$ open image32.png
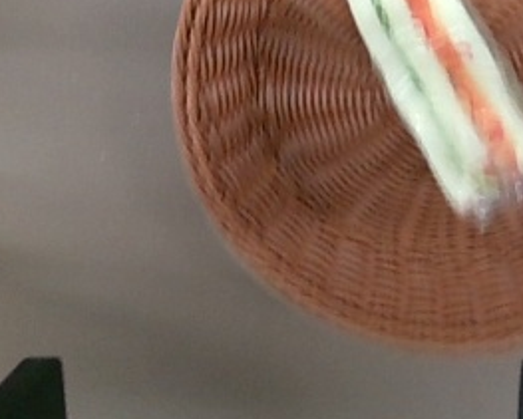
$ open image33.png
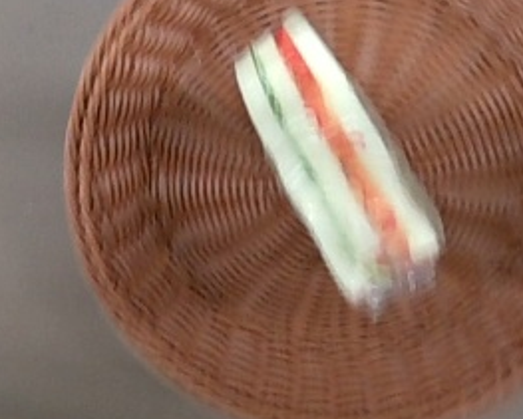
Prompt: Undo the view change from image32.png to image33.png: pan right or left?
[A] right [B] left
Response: [B]

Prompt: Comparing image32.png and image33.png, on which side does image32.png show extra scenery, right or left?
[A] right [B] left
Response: [B]

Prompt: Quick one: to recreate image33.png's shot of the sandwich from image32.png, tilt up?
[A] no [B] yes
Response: [B]

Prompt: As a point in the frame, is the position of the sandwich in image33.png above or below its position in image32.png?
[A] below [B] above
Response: [A]

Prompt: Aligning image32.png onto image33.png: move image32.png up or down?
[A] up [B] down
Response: [B]

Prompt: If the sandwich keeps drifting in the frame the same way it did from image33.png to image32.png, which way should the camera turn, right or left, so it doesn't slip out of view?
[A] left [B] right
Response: [B]

